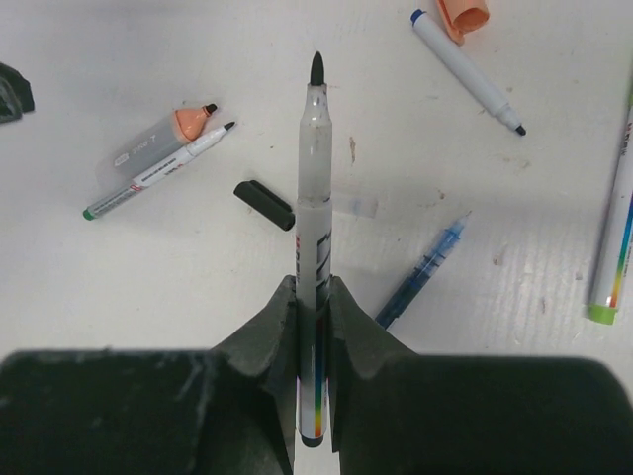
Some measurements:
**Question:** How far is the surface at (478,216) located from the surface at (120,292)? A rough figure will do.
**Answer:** Best guess: 24 cm.

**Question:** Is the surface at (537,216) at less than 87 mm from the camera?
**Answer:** Nope

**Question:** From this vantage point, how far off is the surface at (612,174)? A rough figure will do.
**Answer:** Depth: 18 cm.

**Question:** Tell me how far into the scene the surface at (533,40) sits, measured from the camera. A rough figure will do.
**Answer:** About 19 cm from the camera.

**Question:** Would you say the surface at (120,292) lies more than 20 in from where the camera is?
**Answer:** Nope

